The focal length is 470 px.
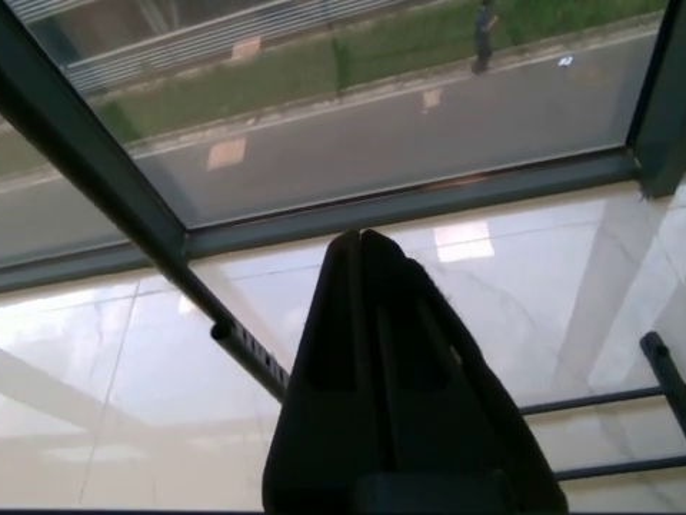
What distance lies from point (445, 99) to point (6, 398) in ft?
5.210

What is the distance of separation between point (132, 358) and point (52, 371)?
0.290 metres

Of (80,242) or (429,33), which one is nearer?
(429,33)

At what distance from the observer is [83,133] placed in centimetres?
114.5

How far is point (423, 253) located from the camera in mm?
1346

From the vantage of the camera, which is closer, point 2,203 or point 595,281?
point 595,281

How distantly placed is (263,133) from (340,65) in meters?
0.286

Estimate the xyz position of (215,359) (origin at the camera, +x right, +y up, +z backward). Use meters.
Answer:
(-0.369, -0.294, -1.319)

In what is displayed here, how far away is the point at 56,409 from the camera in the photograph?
1.347 m

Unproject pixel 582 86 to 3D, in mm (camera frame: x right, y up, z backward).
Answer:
(593, 425, -1183)

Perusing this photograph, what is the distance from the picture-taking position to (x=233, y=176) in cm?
137.5

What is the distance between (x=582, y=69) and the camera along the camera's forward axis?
1145mm

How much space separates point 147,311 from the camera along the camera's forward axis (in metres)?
1.467

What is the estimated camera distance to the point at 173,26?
3.275 feet

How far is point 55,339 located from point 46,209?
1.413 ft

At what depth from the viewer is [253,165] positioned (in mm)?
1342

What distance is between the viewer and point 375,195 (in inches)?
56.84

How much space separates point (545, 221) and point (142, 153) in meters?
1.148

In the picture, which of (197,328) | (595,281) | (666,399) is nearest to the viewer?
(666,399)

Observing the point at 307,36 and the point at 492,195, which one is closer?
the point at 307,36

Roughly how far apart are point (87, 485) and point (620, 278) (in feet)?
4.883

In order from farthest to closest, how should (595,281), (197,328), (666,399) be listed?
(197,328), (595,281), (666,399)

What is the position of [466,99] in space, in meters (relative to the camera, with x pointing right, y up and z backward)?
(0.311, 0.400, -1.197)
